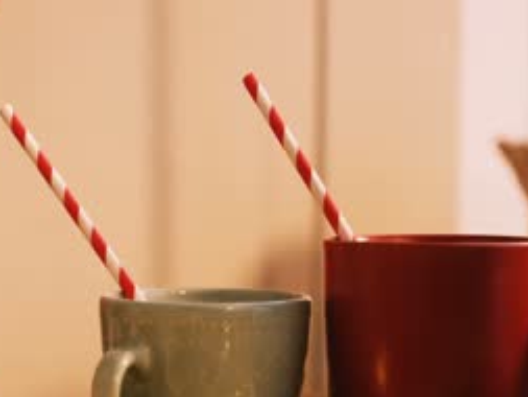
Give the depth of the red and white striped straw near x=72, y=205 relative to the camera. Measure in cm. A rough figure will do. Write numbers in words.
Eighty-two centimetres.
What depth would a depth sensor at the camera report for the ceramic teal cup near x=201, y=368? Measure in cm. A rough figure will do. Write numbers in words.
Seventy-seven centimetres.
